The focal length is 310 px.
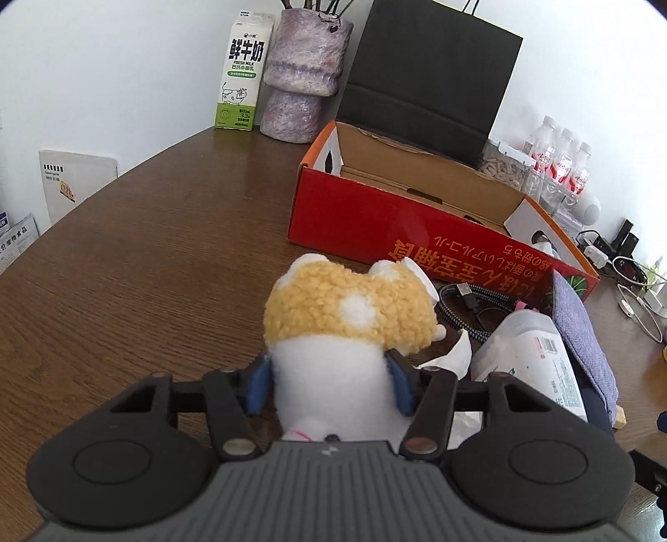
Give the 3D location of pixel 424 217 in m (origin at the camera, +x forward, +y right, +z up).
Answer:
(0.230, 0.072, 0.048)

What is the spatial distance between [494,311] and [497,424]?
0.23 m

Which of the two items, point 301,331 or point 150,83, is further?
point 150,83

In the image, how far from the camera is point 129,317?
0.545 feet

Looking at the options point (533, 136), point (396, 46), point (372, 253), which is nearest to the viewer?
point (372, 253)

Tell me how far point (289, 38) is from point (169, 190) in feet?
1.04

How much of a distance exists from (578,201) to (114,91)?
3.805 feet

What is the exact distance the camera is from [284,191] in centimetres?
34.6

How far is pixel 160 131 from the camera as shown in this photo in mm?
606

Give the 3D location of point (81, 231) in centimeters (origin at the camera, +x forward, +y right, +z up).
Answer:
(20.9, -22.2, 4.3)

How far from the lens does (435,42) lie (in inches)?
14.52

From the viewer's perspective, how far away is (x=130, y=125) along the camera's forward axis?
1.951 feet

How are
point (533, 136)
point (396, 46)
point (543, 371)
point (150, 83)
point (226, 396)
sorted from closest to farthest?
point (226, 396)
point (543, 371)
point (396, 46)
point (533, 136)
point (150, 83)

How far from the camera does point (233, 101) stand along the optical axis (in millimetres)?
474

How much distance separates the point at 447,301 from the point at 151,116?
74.6cm

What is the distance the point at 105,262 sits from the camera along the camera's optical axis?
193 mm

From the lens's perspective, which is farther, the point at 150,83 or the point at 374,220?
the point at 150,83

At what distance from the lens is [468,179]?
1.377ft

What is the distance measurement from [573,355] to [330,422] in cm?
20.5

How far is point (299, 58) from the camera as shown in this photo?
1.300 feet

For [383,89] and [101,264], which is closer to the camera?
[101,264]

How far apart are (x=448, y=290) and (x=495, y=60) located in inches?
16.28

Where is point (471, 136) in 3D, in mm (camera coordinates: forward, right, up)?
(447, 236, 241)
